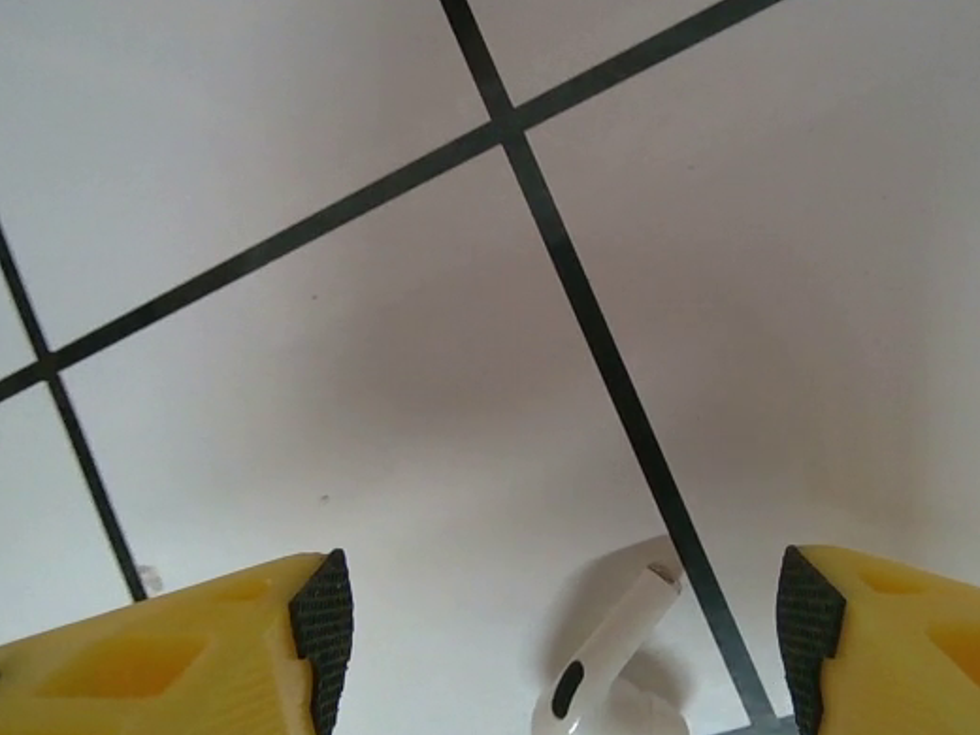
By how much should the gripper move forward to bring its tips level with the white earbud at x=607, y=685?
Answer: 0.8 cm
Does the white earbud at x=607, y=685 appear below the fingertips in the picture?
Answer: yes
